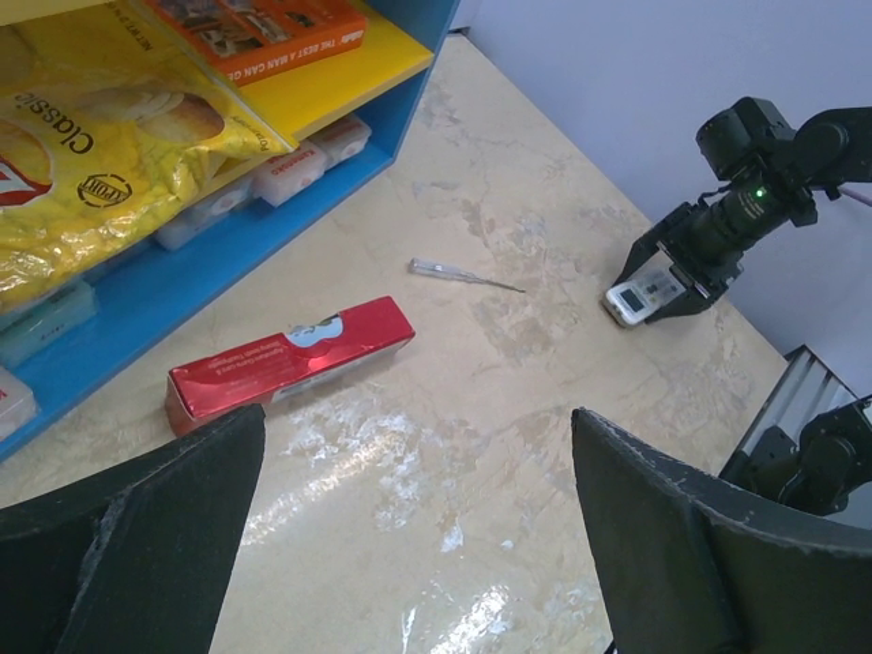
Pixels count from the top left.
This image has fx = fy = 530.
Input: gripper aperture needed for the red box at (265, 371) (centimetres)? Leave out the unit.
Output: 4.6
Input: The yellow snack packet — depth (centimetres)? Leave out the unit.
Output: 28.3
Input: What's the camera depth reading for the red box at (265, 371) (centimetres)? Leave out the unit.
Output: 37.0
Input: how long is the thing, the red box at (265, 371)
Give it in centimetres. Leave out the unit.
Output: 18.9
